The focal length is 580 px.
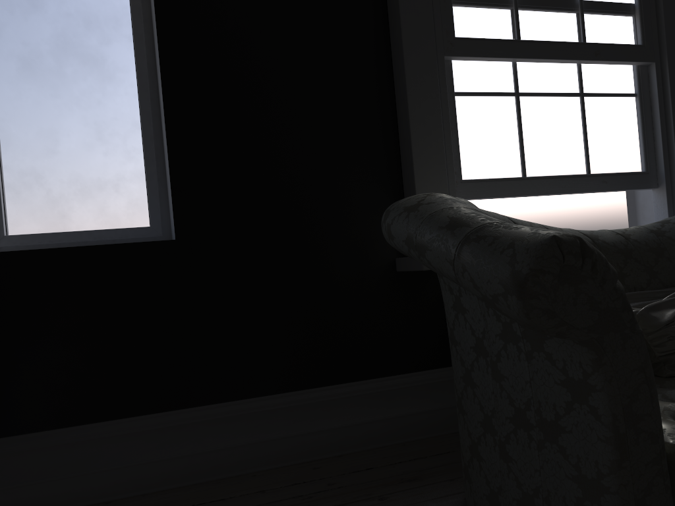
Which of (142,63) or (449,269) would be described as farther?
(142,63)

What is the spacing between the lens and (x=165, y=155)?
2765mm

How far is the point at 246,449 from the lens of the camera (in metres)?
2.65

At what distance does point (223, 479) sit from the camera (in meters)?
2.59

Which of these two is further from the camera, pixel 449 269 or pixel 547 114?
pixel 547 114

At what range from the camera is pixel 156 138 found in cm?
288

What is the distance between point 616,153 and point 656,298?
1.26 meters

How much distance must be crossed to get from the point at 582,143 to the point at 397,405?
5.88 feet

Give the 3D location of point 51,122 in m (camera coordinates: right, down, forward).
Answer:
(-1.36, -0.67, 2.77)

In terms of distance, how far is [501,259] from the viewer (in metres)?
1.31

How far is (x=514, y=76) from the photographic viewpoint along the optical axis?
3.14 m

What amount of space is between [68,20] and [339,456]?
245 centimetres

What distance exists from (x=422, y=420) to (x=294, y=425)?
0.65 meters

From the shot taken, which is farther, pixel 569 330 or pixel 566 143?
pixel 566 143

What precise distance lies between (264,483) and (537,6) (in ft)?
9.13

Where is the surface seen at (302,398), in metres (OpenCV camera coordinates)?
(-0.17, 0.63, 2.75)

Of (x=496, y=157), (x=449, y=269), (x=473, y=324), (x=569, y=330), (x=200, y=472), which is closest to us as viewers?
(x=569, y=330)

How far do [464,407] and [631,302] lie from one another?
0.90 m

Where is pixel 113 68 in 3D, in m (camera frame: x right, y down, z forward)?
(-1.10, -0.96, 2.86)

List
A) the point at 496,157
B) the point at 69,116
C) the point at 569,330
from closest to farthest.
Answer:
the point at 569,330 < the point at 69,116 < the point at 496,157

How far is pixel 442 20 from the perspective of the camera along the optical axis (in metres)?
2.93

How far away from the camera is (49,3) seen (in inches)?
110

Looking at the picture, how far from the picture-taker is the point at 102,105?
2846 millimetres
